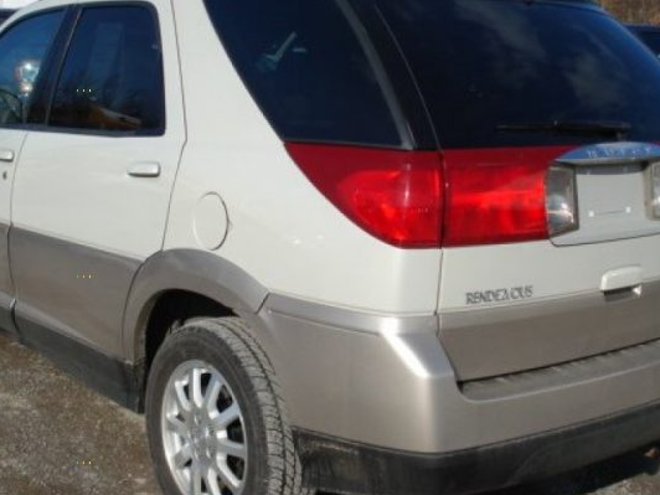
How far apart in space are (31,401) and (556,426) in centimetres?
261

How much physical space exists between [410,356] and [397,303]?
144 millimetres

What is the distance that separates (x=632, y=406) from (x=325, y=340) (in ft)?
3.22

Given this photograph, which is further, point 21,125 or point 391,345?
point 21,125

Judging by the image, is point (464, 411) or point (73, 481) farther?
point (73, 481)

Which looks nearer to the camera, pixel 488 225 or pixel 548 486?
pixel 488 225

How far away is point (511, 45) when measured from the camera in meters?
3.08

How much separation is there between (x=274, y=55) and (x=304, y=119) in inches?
12.2

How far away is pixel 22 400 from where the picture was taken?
4485mm

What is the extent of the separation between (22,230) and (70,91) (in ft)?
1.98

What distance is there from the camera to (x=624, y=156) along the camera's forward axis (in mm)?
2954

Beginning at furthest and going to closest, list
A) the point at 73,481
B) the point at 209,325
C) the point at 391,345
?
the point at 73,481, the point at 209,325, the point at 391,345

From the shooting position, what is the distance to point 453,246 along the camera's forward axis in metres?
2.65

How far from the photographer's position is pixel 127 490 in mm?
3637

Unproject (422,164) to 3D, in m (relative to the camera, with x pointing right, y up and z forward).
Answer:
(0.25, 0.22, 2.63)

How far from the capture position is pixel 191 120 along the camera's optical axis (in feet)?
10.5

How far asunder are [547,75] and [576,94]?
110mm

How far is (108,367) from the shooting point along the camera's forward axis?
361 cm

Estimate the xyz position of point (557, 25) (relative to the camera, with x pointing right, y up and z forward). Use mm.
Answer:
(769, 750, 3292)

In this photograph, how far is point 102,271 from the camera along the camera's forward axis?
3534 millimetres

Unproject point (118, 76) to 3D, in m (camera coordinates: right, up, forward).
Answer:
(-0.80, 0.64, 3.67)

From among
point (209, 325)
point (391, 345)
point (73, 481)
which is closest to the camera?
point (391, 345)

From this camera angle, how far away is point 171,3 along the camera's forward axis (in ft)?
11.3
